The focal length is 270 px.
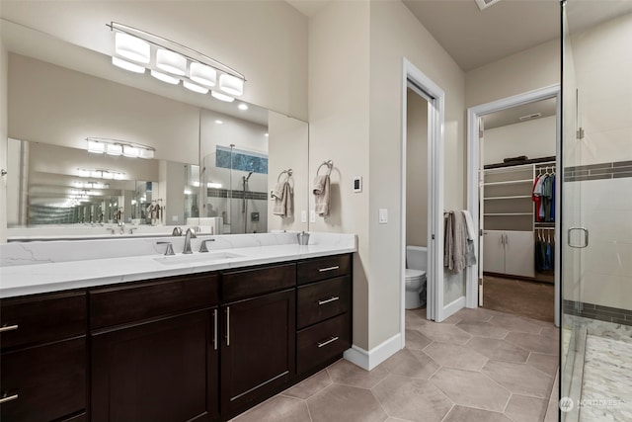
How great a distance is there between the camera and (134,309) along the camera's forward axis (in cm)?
113

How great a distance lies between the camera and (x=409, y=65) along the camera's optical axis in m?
2.41

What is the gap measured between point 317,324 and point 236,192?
116 centimetres

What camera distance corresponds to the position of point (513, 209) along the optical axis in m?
4.85

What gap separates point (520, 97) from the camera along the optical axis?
297cm

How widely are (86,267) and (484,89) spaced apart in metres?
4.04

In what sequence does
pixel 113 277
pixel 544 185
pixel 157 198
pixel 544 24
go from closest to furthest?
pixel 113 277, pixel 157 198, pixel 544 24, pixel 544 185

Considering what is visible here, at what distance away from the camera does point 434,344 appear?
236 centimetres

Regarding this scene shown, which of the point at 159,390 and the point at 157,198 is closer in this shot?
the point at 159,390

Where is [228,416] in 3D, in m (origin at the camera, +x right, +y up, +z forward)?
(-0.46, -1.07, 1.43)

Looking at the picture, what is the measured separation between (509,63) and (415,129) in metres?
1.18

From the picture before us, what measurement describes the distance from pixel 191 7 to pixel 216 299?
190cm

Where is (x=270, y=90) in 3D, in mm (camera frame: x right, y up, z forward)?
(-384, 1007, 2295)

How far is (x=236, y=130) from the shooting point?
2160 mm

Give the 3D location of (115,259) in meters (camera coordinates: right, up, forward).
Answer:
(-1.09, -0.26, 1.49)

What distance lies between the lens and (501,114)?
4.43 metres

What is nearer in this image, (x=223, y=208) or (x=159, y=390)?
(x=159, y=390)

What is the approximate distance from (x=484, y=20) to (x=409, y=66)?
88cm

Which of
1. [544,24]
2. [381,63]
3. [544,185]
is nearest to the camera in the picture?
[381,63]

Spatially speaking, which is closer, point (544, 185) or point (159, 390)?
point (159, 390)

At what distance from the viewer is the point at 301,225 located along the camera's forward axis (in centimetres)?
249

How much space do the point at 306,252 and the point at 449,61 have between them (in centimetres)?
283

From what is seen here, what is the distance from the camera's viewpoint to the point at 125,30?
159 cm
